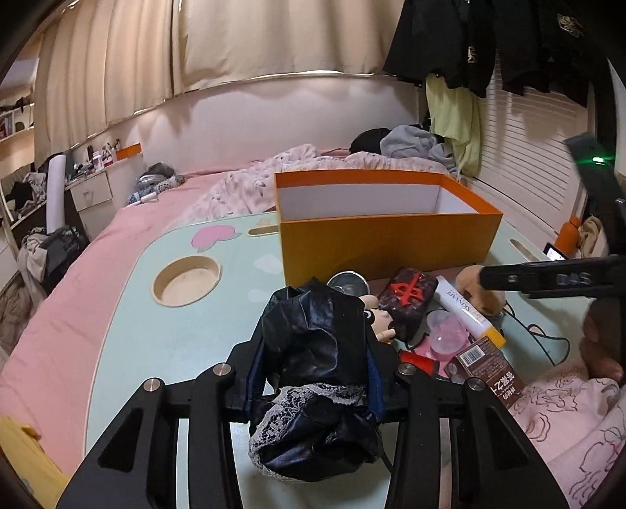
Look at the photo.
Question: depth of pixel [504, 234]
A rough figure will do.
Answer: Approximately 30 cm.

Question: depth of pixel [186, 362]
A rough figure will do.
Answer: Approximately 15 cm.

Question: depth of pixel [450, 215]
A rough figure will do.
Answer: Approximately 19 cm.

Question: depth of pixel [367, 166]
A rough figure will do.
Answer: Approximately 99 cm.

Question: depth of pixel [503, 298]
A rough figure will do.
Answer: Approximately 16 cm.

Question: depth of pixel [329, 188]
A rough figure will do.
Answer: Approximately 29 cm.

